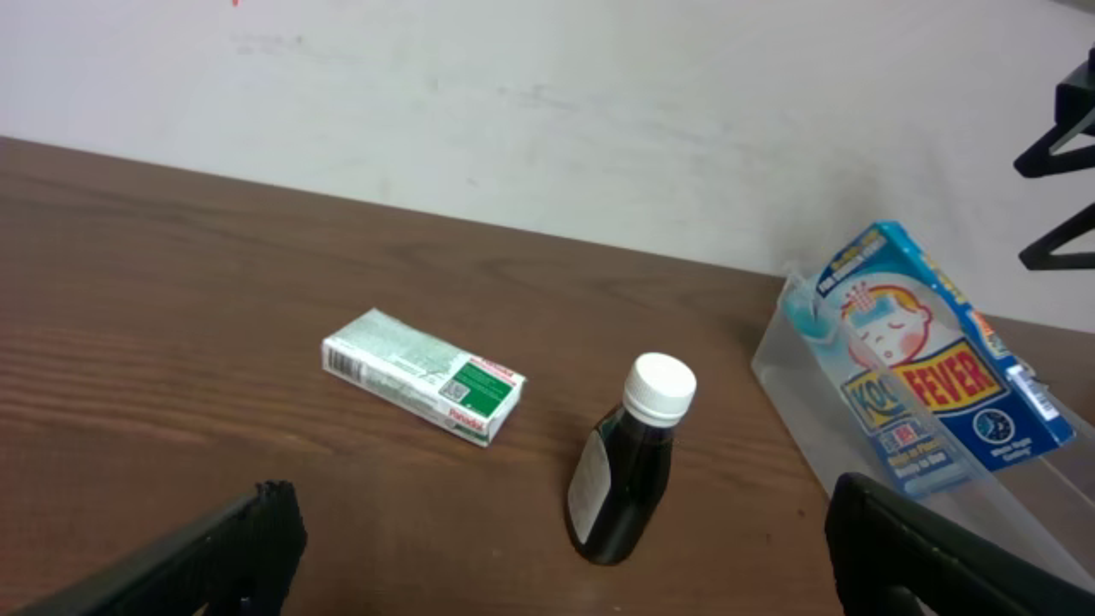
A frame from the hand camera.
### Find the true width of the white-and-green box. Report lengths in centimeters. Reply in plain English.
I'd put it at 4.9 centimetres.

### Need to know how long the white-and-green box is before moving on. Report lengths in centimeters. Reply in plain English.
Estimated 12.1 centimetres.

### What is the Euclidean distance between the white-and-green box @ <454, 387> and the bottle @ <621, 473>? Report lengths in centimeters. Reply in plain English.
Somewhere around 12.1 centimetres.

### How far does the white-and-green box lie from the point of view of this shot? Report lengths in centimeters. Reply in plain English.
33.5 centimetres.

### how wide the bottle is? Report lengths in centimeters. Reply in plain English.
Close to 4.2 centimetres.

### Jaw opening for the white cap? Report lengths in centimeters. Reply in plain English.
The white cap: about 2.9 centimetres.

